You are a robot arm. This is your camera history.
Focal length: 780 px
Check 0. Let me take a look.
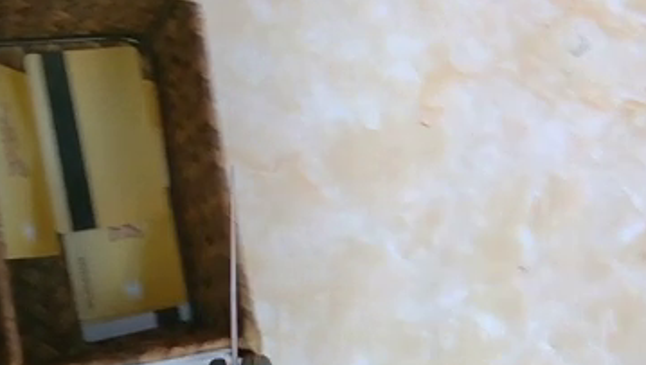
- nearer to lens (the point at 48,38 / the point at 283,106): the point at 48,38
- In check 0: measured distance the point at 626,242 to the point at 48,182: 36 cm
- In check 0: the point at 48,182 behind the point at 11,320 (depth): 8 cm
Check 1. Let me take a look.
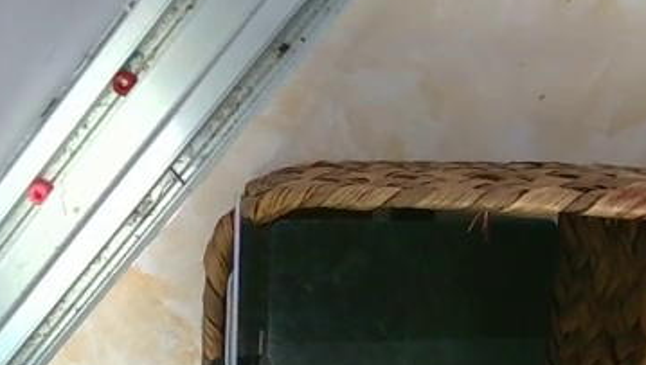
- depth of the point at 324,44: 24 cm
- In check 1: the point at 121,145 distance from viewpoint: 28 cm
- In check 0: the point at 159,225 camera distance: 38 cm
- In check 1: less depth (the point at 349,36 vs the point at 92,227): the point at 349,36
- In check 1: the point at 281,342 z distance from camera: 22 cm
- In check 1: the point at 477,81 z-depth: 24 cm
